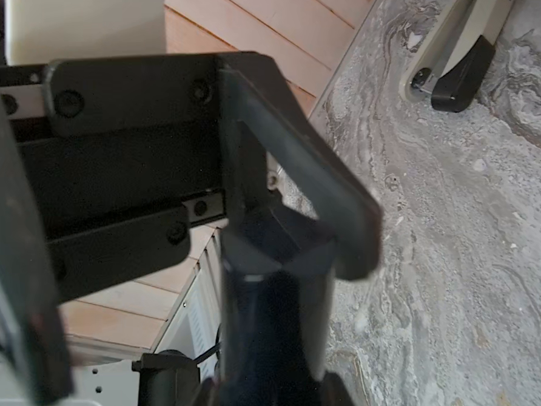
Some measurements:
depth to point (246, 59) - 0.13 m
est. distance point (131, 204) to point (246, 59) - 0.06 m
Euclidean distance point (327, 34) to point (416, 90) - 0.26 m
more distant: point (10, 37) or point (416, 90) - point (416, 90)
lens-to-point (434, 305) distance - 0.34 m
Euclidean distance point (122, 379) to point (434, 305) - 0.29 m
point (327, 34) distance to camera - 0.61 m
